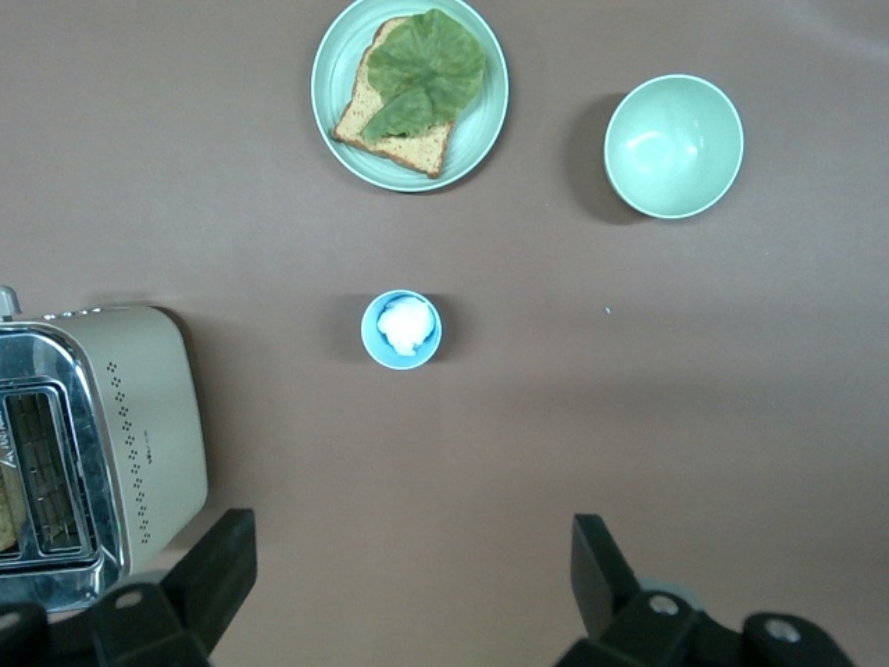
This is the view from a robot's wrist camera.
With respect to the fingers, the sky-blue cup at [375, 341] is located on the left.
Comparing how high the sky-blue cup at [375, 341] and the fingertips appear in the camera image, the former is higher.
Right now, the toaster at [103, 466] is 39 cm from the gripper tips.
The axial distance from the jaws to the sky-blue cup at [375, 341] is 40 cm.
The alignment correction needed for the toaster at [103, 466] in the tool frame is 27 cm left and 7 cm down.
